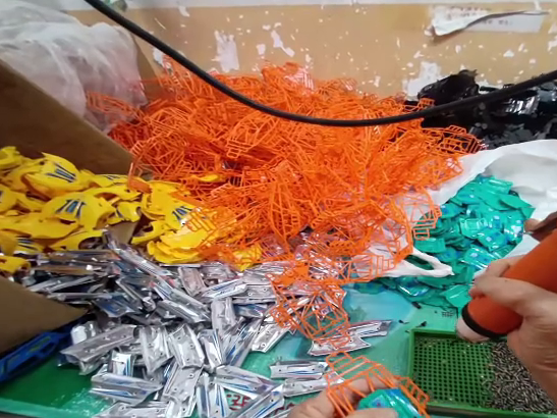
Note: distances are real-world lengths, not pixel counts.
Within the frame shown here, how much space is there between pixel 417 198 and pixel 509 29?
0.55 metres

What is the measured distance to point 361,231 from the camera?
1.394 feet

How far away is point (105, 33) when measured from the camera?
681 millimetres

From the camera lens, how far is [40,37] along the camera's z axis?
59.8cm

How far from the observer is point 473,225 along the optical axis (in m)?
0.40

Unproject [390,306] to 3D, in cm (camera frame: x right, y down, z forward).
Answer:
(13.0, 15.3, 34.9)

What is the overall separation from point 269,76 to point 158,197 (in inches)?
16.59

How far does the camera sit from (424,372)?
25.6 centimetres

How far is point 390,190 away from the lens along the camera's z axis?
1.435ft

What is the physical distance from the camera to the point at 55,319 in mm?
383

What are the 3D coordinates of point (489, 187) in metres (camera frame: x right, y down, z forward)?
(0.330, -0.050, 0.456)

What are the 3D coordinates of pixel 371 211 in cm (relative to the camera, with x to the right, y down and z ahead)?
(11.6, 0.3, 39.3)

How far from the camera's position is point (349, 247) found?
434 mm

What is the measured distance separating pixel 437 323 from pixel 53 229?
494 mm

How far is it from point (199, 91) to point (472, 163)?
0.51m

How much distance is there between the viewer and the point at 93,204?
0.51 metres

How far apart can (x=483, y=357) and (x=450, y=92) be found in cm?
65.0
